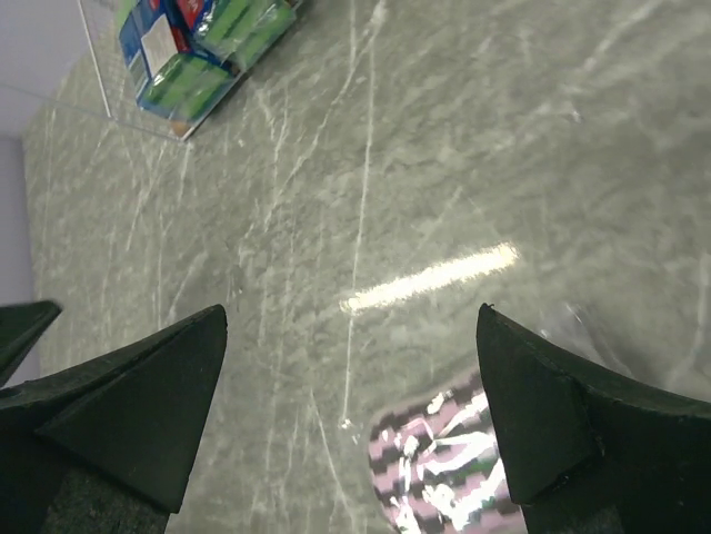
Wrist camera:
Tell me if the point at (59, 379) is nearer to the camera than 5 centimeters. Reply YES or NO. NO
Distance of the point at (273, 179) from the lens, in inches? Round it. Around 17 inches.
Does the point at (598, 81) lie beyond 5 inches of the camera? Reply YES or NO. YES
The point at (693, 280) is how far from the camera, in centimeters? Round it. That's 24 centimeters.
